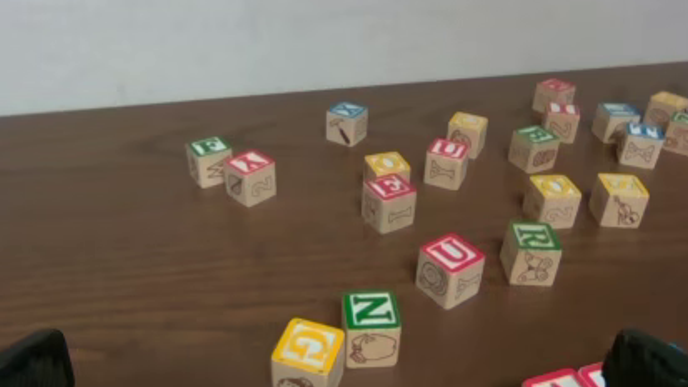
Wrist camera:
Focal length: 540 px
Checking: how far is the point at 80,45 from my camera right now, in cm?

Roughly 54.4 cm.

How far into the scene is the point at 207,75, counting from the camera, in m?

I'd estimate 0.594 m.

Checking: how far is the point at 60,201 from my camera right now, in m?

That's 0.432 m.

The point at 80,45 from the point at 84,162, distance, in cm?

About 14.2 cm, straight-line.

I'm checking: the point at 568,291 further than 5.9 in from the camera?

Yes

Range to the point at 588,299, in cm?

I'd estimate 35.3 cm.

